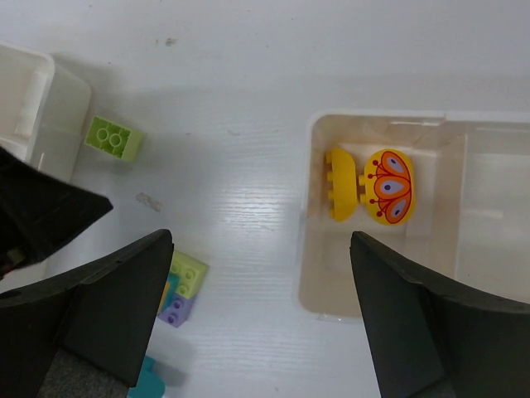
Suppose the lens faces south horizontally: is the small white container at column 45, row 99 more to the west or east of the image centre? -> east
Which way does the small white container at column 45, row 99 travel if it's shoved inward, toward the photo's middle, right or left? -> right
